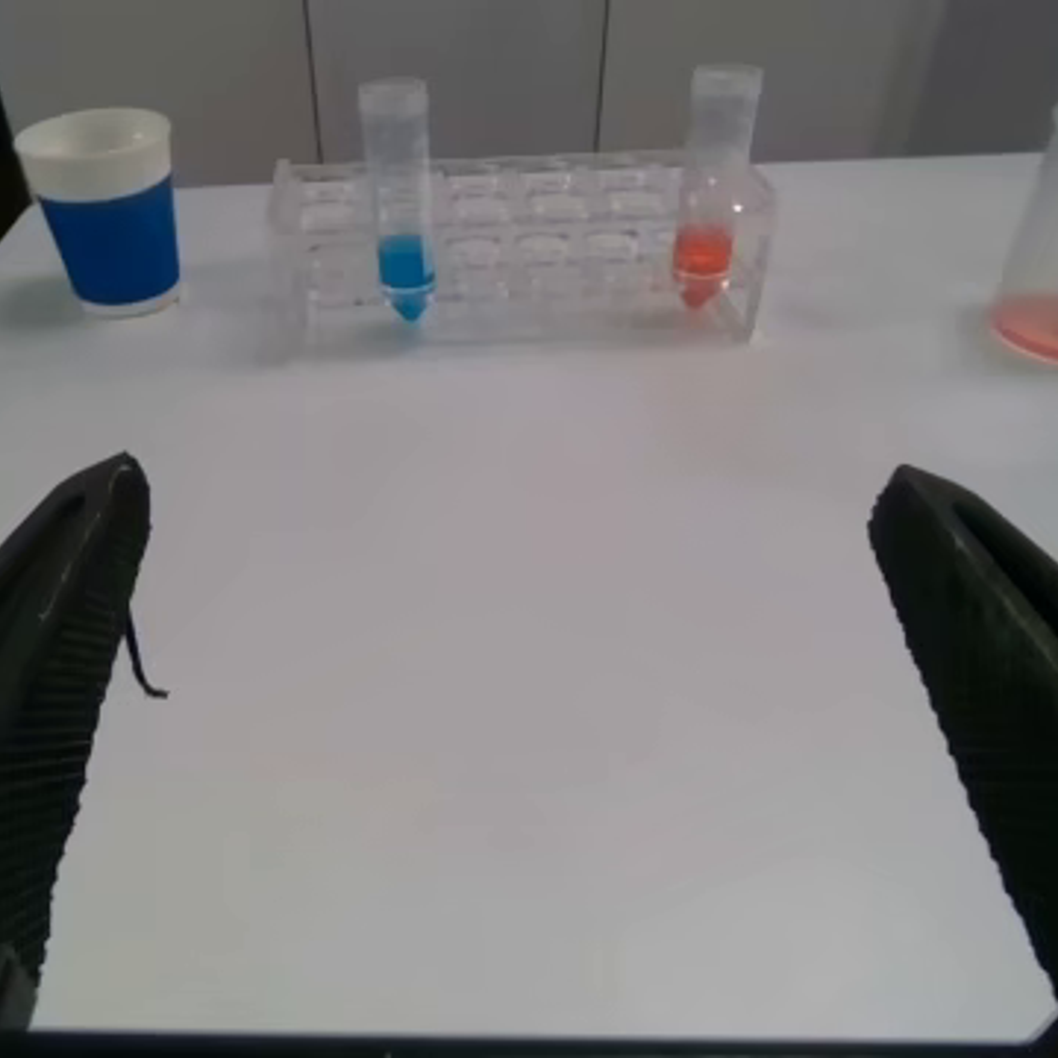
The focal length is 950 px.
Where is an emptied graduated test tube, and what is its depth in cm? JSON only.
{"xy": [395, 104], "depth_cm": 42.8}
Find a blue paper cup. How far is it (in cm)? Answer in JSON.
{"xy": [89, 195], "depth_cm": 46.9}
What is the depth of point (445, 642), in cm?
33.2
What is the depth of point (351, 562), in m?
0.364
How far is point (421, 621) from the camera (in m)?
0.339
